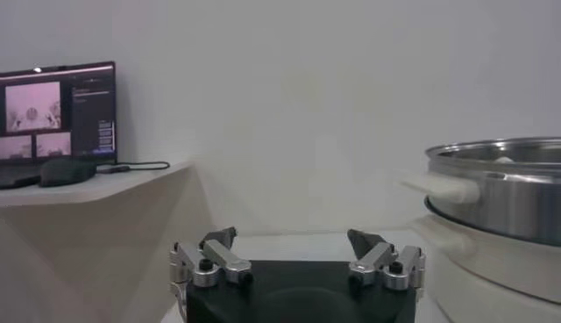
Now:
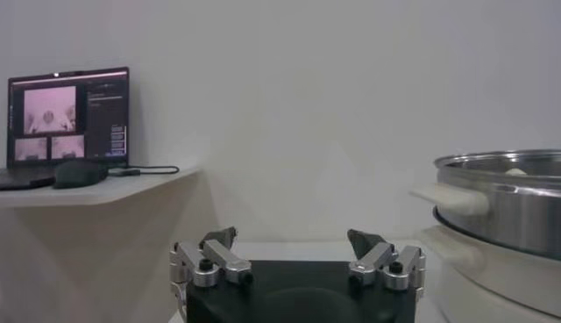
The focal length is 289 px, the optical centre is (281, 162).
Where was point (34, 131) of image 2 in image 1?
[17, 128]
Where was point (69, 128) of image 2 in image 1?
[54, 125]
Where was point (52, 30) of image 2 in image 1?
[32, 23]
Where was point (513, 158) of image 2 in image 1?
[502, 146]
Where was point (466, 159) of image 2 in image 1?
[457, 148]
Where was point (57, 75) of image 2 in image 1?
[39, 71]
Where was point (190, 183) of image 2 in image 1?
[181, 178]
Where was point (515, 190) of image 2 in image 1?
[505, 178]
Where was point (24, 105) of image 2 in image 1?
[6, 102]
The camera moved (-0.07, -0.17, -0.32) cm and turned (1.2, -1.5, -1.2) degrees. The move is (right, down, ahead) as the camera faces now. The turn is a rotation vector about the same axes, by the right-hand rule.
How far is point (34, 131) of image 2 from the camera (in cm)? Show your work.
In image 1: (17, 128)
Lens distortion: small
Corrected for the turn = (17, 128) rotated by (-1.2, 1.5, 1.2) degrees = (32, 130)
Parallax in x = 32 - 34 = -2 px, too small to triangulate
Depth ~ 75.6 cm
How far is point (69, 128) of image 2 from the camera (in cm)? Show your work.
In image 1: (54, 125)
Lens distortion: small
Corrected for the turn = (54, 125) rotated by (-1.2, 1.5, 1.2) degrees = (67, 127)
Parallax in x = 67 - 69 = -2 px, too small to triangulate
Depth ~ 73.9 cm
